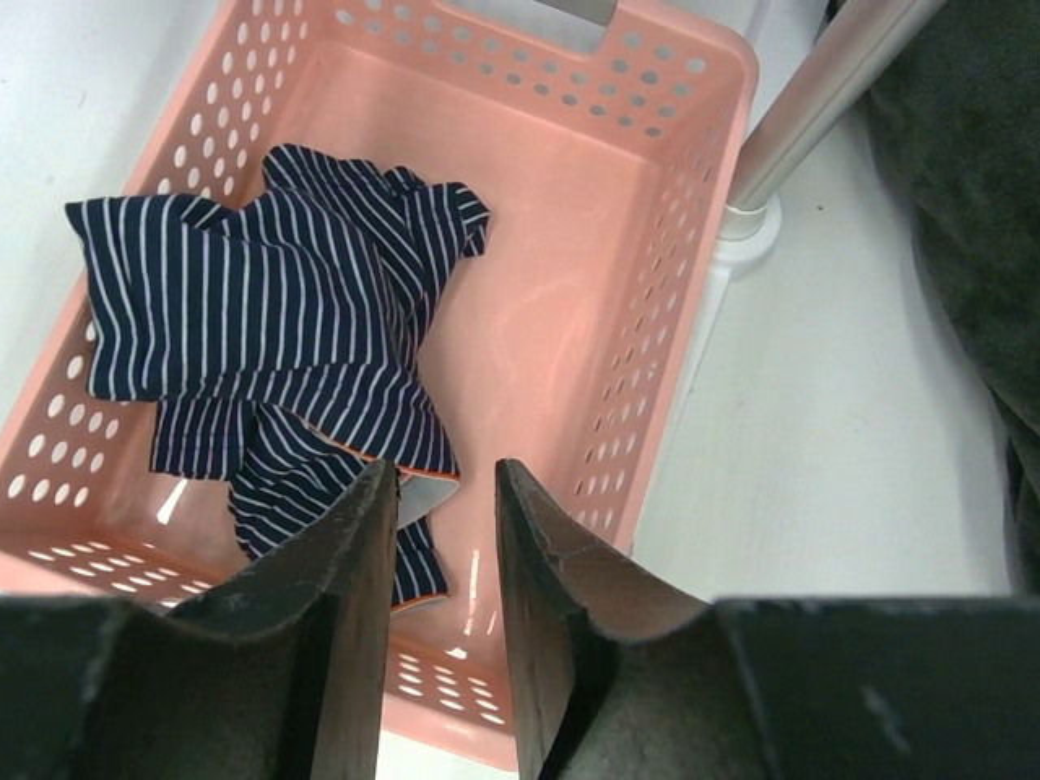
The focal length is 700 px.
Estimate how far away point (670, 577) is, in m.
0.324
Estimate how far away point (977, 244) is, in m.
0.310
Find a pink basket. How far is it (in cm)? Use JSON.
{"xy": [590, 138], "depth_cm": 36.2}
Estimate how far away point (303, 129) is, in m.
0.349
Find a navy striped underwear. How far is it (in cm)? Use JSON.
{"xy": [265, 301], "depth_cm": 23.7}
